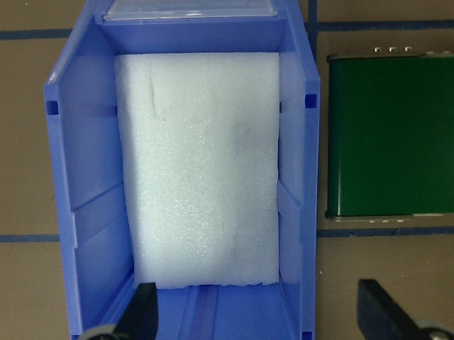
The gripper's remaining advance to be level with the blue plastic bin at (277, 311) is 162 millimeters.
The gripper's remaining advance to be level with the foam at (199, 112) is 201 millimeters.
The lateral correction needed for the foam at (199, 112) is to the left.
Pointing the fingers straight at the blue plastic bin at (277, 311) calls for a shift of 35 millimeters right and 103 millimeters down.
Relative to where the jaws point in the wrist view, the foam at (199, 112) is 98 millimeters up.
